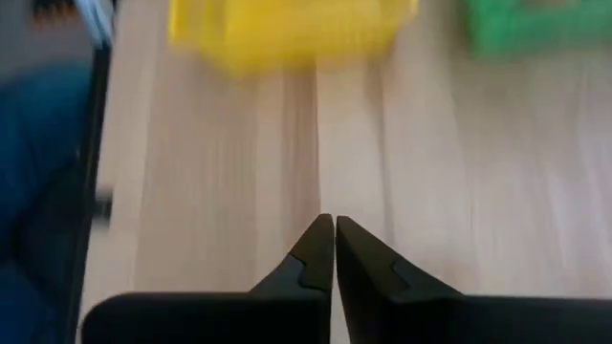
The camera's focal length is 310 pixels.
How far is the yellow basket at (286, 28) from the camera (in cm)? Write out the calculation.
True size ≈ 14.5 cm
Opposite edges: (168, 38), (394, 38)
Apparent size = 394 − 168 = 226 px
Distance from the camera = focal length × true size ÷ apparent size = 310 × 14.5 ÷ 226 = 19.9 cm
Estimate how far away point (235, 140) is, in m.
0.231
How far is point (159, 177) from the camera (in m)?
0.238
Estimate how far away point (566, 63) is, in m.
0.197
